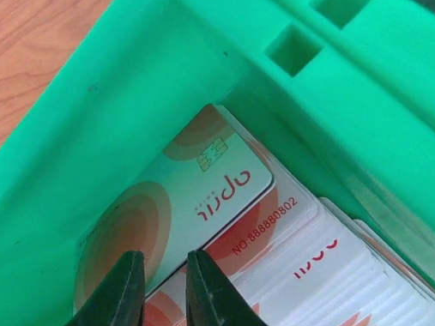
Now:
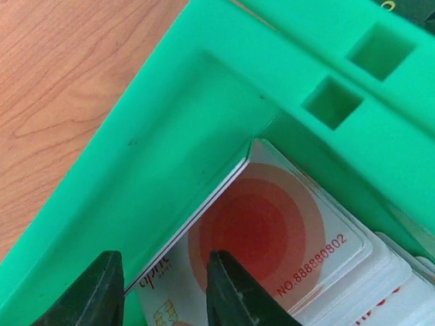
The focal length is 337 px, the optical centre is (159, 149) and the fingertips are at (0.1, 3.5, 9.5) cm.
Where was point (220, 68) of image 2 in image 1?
[186, 16]
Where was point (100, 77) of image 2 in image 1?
[58, 30]
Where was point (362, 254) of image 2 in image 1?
[309, 214]
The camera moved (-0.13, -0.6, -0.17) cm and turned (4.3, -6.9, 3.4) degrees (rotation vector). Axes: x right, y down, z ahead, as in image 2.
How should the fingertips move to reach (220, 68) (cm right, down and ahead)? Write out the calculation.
Match in image 1: (186, 16)
Lens distortion: small
With the camera's turn undone = (186, 16) rotated by (-4.3, 6.9, -3.4) degrees = (219, 40)
Parallax in y = 40 - 68 = -28 px
Pixels from centre = 40 - 149 = -109 px
Depth = (focal length * move down - pixels from centre * move ahead) / parallax = (337 * (-0.6) - (-109) * (-0.17)) / (-28) = (-202.2 - 18.53) / (-28) = -220.73 / (-28) = 7.9 cm
Right of the camera = (x - centre x) * depth / focal length = (220 - 159) * 7.9 / 337 = 1.4 cm
Down from the camera = (y - centre y) * depth / focal length = (68 - 149) * 7.9 / 337 = -1.9 cm
From the fingertips = (right, down, depth) - fingertips = (1.4, -1.9, 7.9) - (0.1, 3.5, 9.5) = (1.3, -5.4, -1.6) cm
If I closed now, would that point be between the fingertips? no
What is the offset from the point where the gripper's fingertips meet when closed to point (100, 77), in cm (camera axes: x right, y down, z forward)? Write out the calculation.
Match in image 1: (58, 30)
Lens distortion: small
With the camera's turn undone = (58, 30) rotated by (-4.3, 6.9, -3.4) degrees = (97, 65)
Parallax in y = 65 - 77 = -12 px
Pixels from centre = 65 - 149 = -84 px
Depth = (focal length * move down - pixels from centre * move ahead) / parallax = (337 * (-0.6) - (-84) * (-0.17)) / (-12) = (-202.2 - 14.28) / (-12) = -216.48 / (-12) = 18.0 cm
Right of the camera = (x - centre x) * depth / focal length = (100 - 159) * 18.0 / 337 = -3.2 cm
Down from the camera = (y - centre y) * depth / focal length = (77 - 149) * 18.0 / 337 = -3.8 cm
From the fingertips = (right, down, depth) - fingertips = (-3.2, -3.8, 18.0) - (0.1, 3.5, 9.5) = (-3.3, -7.3, 8.5) cm
If I closed now, would that point be between the fingertips? no
